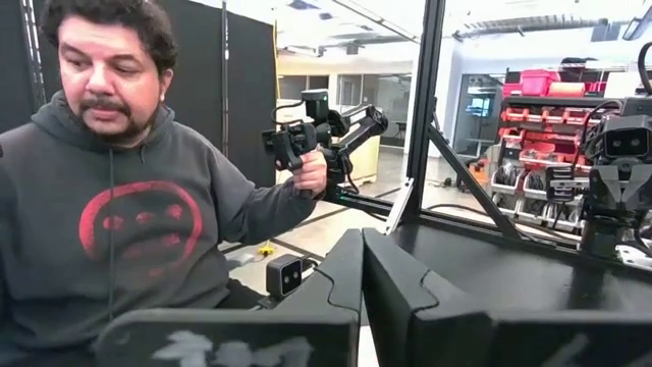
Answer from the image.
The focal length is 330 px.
Query: Let me check the distance from the spot at pixel x=554, y=127 to the person at x=121, y=194. Measure in metres. Number only.
Result: 2.52
Query: Which of the spot at pixel x=538, y=88 and the person at x=121, y=194 is at the greater distance from the camera?
Result: spot at pixel x=538, y=88
Query: Order the spot at pixel x=22, y=334 and the spot at pixel x=187, y=38 by distance to the camera: which is closest?
Result: spot at pixel x=22, y=334
Query: Who's farther from the camera here, the spot at pixel x=156, y=144 or the spot at pixel x=554, y=127?
Result: spot at pixel x=554, y=127
